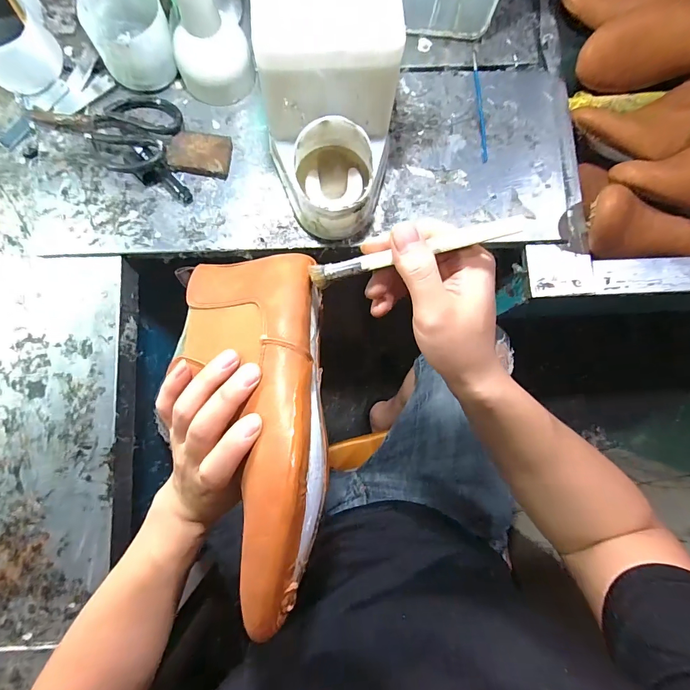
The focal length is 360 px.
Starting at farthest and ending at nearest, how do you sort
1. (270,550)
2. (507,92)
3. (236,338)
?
1. (507,92)
2. (236,338)
3. (270,550)

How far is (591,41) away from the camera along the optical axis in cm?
45.6

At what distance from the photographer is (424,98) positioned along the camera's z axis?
47.5cm

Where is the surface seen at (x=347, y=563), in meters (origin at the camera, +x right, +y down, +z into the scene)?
(0.003, 0.239, 0.395)

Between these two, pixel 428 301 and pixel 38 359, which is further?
pixel 38 359

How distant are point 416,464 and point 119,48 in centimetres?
64.4

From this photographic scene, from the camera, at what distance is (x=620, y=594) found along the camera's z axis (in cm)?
27.7

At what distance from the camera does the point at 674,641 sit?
23.2 cm

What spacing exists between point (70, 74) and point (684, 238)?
801 millimetres

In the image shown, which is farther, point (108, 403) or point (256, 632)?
point (108, 403)

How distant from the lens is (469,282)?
25.0cm

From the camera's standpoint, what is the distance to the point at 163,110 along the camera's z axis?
1.462 ft

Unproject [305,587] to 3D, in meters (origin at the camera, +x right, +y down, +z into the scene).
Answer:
(-0.040, 0.249, 0.370)

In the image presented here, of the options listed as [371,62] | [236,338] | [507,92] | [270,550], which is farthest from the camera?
[507,92]

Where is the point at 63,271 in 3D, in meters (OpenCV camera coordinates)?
(-0.332, -0.087, 0.424)

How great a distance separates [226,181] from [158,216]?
0.093m

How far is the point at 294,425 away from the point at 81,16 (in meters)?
0.516

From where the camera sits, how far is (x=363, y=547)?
0.414 m

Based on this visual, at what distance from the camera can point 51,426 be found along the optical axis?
0.404 m

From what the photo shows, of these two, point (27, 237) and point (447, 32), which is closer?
point (27, 237)

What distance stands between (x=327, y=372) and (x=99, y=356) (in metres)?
0.706

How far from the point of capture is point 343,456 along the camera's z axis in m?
0.670

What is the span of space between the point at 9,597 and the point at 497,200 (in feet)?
2.361
